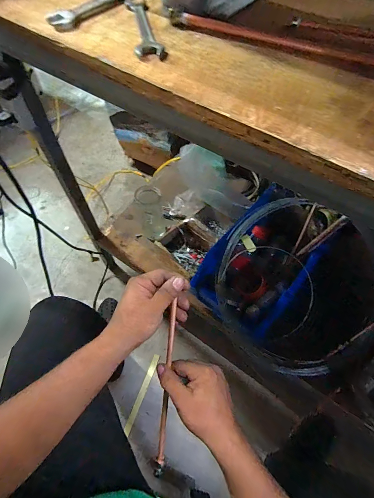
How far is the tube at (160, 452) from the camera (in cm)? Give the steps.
Opposite edges: (176, 299), (158, 477)
Real size ≈ 26.0 cm
Size in the image = √((176 − 158)² + (477 − 299)²) = 179 px
Focal length ≈ 290 px
Distance from the camera = focal length × real size ÷ size in the image = 290 × 26.0 ÷ 179 = 42.1 cm
